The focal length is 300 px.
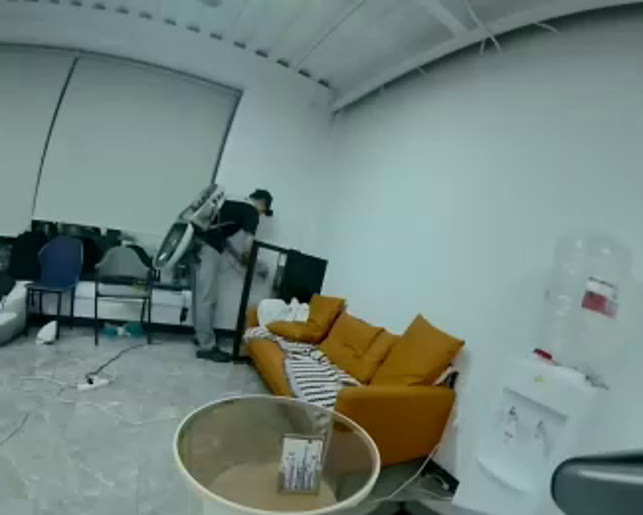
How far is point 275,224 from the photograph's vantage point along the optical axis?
3143 millimetres

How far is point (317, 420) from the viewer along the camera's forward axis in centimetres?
101.0

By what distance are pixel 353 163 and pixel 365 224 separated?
75.4 cm

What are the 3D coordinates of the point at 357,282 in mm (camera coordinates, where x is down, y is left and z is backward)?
(178, -260, -2221)

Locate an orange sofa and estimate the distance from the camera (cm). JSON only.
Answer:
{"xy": [380, 369], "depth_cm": 147.2}

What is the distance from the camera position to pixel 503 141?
140.9 cm

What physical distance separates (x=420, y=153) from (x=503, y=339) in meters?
1.37

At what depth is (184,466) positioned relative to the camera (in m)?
0.61

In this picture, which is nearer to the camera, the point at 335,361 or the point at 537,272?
the point at 537,272

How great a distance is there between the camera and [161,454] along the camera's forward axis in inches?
43.86

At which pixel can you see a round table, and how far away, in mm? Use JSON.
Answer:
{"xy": [236, 496], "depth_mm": 773}

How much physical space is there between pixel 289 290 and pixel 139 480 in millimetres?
1843

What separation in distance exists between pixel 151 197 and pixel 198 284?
3.547 ft

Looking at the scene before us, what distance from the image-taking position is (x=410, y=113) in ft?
7.27

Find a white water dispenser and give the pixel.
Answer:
(543, 432)

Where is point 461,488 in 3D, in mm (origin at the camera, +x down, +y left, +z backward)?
(819, -488, -777)

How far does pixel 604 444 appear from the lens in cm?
59.3

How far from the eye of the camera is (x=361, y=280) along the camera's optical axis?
2184 millimetres

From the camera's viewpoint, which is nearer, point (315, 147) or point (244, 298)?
point (244, 298)

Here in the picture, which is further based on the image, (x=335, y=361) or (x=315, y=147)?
(x=315, y=147)
